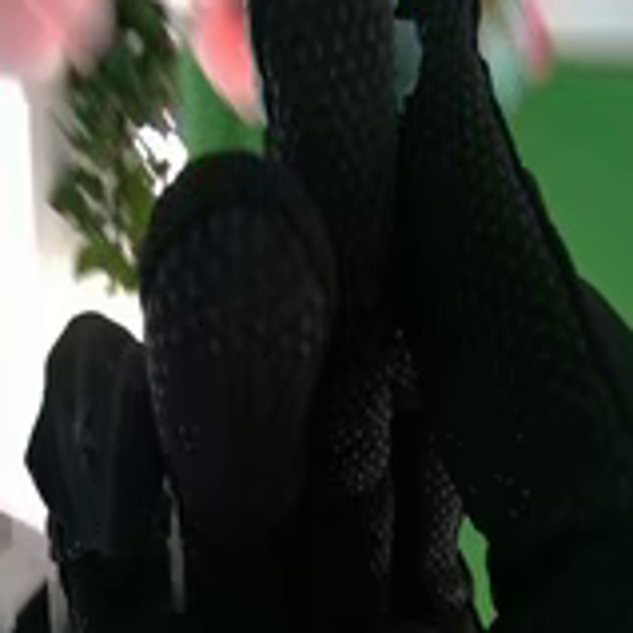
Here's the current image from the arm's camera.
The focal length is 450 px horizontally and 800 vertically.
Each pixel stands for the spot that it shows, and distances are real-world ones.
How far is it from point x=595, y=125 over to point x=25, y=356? 2.76 meters
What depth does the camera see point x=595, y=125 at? 1.11 meters
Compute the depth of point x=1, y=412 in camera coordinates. 2.55 meters
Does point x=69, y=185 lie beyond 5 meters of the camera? No
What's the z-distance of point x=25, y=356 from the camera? 2.49 meters
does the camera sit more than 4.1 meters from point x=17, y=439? No
